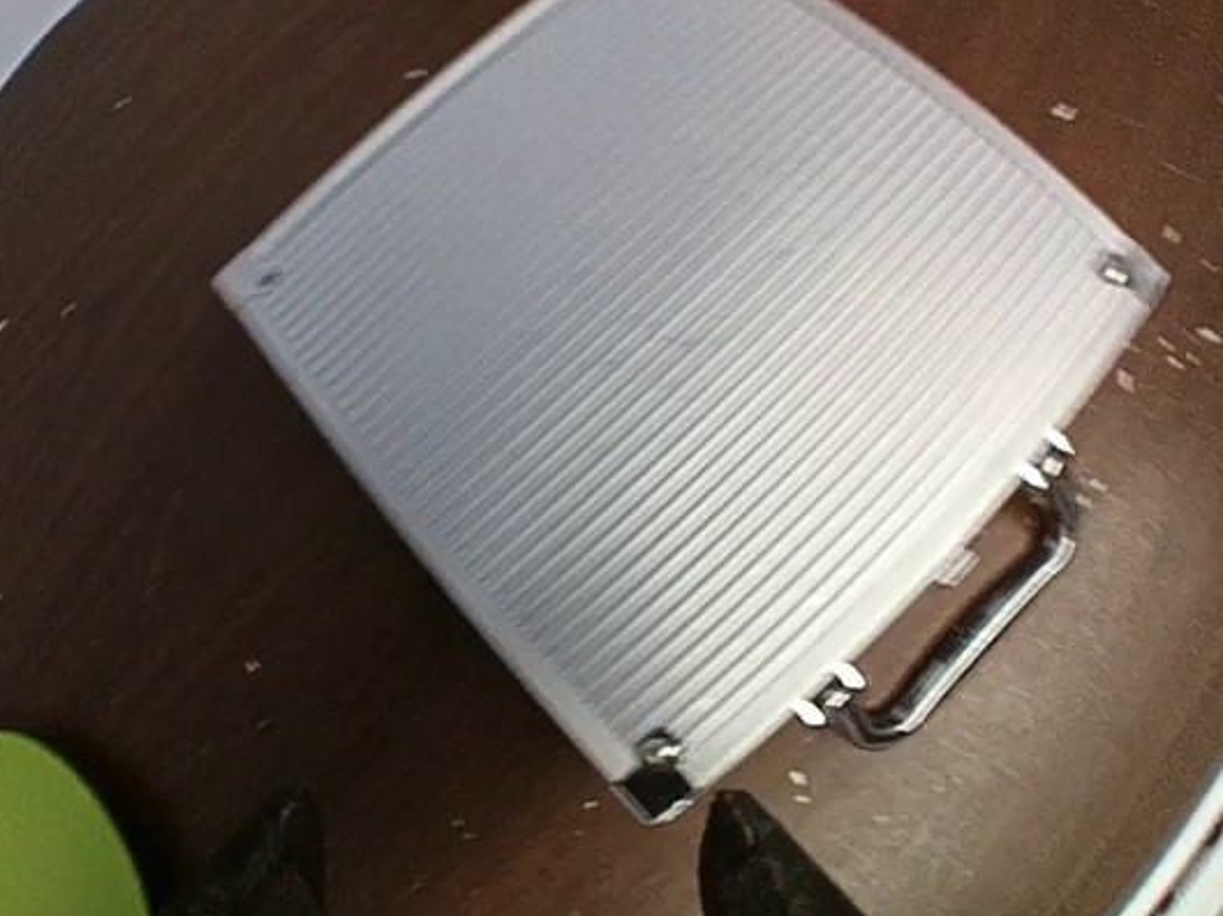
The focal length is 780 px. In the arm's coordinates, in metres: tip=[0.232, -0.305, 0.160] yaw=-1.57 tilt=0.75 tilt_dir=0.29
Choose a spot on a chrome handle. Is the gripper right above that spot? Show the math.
Chrome handle: pixel (881, 727)
Where the gripper would land: (602, 754)
Offset right in the picture ≈ 0.079 m
Offset up in the picture ≈ -0.003 m
Picture right, in the arm's axes = (cos(yaw), sin(yaw)) = (cos(-1.57), sin(-1.57)) = (0.001, -1.000)
Picture up, in the arm's axes = (-sin(yaw), cos(yaw)) = (1.000, 0.001)
Move = offset right × picture right + offset up × picture up = 0.079 × (0.001, -1.000) + (-0.003) × (1.000, 0.001) = (-0.003, -0.079) m
Target = tip + move = (0.232, -0.305) + (-0.003, -0.079) = (0.229, -0.384) m
Distance to move = √((-0.003)² + (-0.079)²) = 0.079 m
Lined up (within 0.02 m)? 0.079 ≥ 0.02, so no
